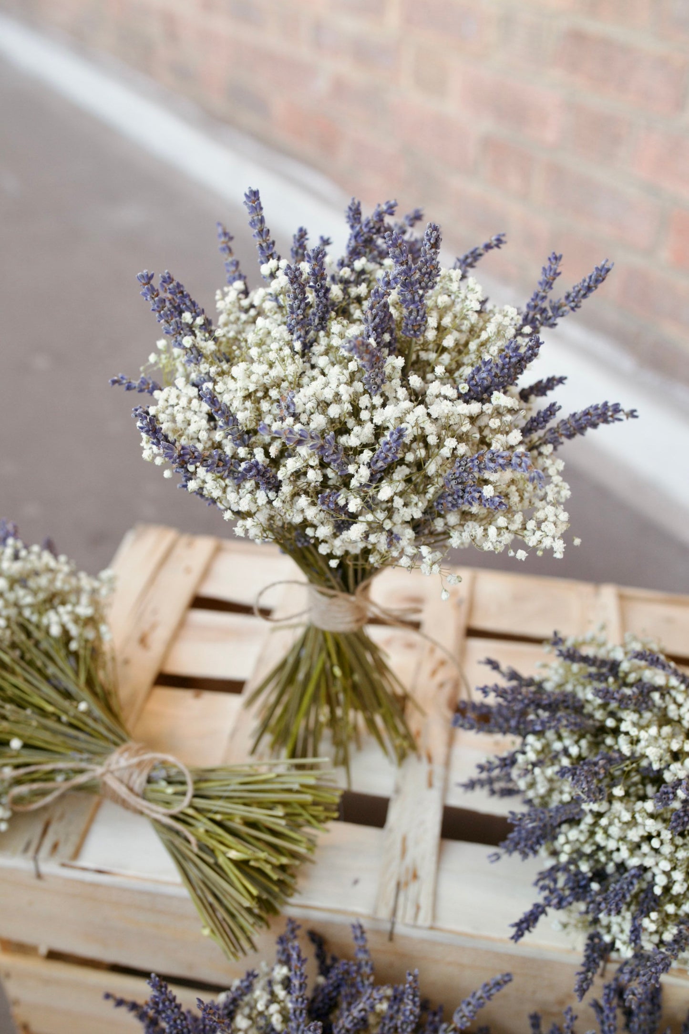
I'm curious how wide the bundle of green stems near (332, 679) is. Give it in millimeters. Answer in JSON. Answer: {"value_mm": 87}
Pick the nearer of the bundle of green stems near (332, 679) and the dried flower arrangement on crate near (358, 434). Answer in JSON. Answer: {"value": "dried flower arrangement on crate"}
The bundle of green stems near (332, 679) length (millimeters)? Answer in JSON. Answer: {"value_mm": 132}
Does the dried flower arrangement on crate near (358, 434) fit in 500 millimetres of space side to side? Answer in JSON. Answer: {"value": true}
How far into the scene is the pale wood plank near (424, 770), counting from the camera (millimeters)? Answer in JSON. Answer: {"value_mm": 834}
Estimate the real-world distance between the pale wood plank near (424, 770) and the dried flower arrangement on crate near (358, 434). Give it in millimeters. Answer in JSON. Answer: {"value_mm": 267}
